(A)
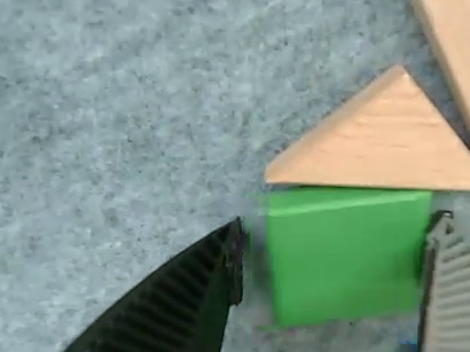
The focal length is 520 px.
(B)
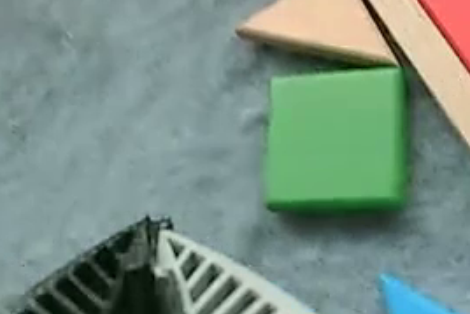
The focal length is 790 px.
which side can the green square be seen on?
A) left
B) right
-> B)
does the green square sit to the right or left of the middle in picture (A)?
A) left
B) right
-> B)
